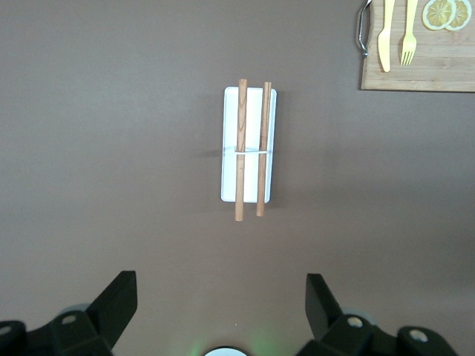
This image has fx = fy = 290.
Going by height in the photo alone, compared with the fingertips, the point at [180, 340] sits lower.
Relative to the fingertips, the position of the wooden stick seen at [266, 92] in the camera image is higher.
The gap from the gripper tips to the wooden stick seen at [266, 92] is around 395 millimetres.
